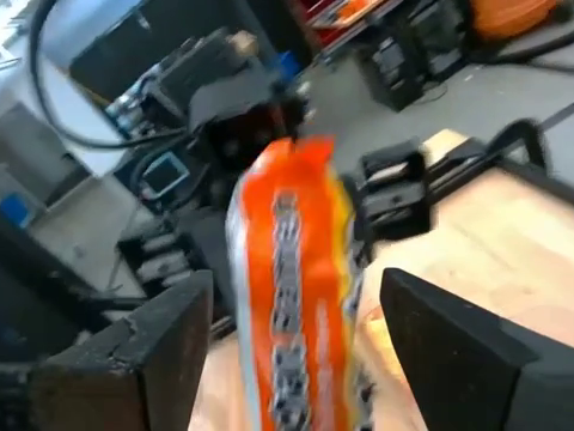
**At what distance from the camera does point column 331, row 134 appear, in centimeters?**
about 321.8 centimeters

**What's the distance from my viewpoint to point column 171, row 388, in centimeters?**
about 7.0 centimeters

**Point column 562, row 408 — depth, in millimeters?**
about 53 millimeters

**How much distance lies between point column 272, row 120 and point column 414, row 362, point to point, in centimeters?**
about 15.4 centimeters

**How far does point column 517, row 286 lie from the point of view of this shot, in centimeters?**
about 49.9 centimeters

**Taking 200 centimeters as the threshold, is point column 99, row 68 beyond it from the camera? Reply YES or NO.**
YES

